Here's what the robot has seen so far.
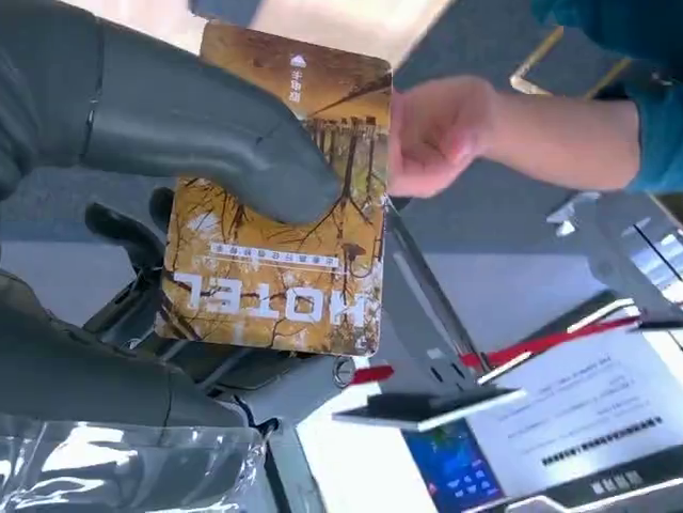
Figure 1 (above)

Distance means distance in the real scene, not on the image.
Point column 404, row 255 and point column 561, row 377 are 490 cm apart.
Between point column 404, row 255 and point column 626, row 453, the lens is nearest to point column 404, row 255.
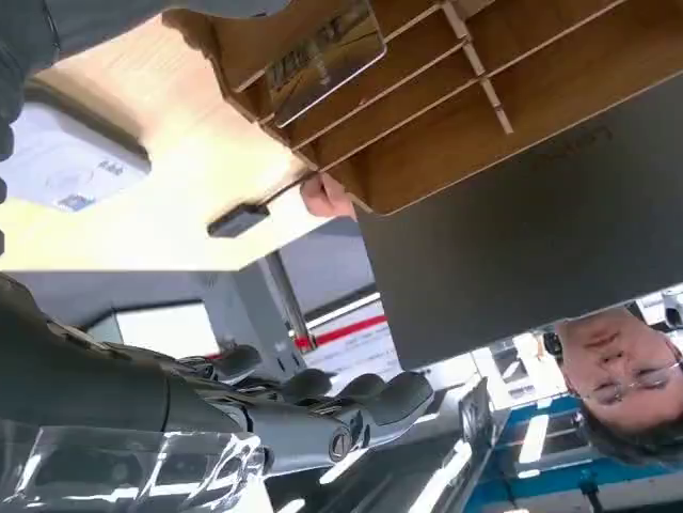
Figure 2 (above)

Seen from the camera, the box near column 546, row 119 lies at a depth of 27 cm.
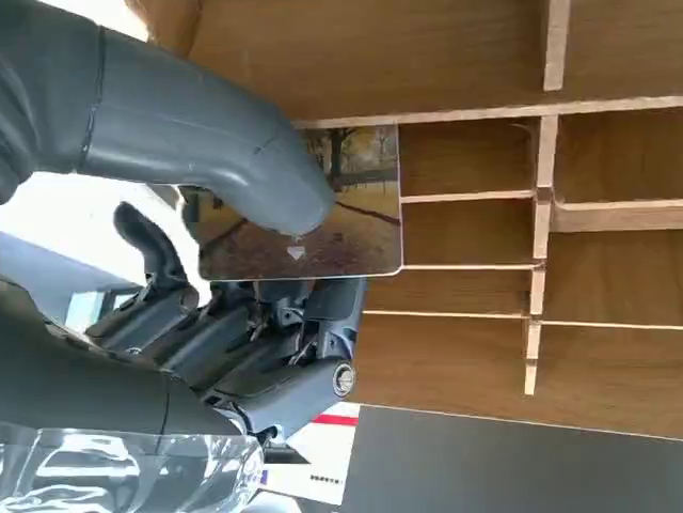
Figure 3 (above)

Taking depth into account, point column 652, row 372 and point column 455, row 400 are 8 cm apart.
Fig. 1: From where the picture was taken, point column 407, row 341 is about 129 cm away.
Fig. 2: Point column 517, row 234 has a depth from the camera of 36 cm.
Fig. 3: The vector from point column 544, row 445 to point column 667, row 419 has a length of 10 cm.
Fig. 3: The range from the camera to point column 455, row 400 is 22 cm.
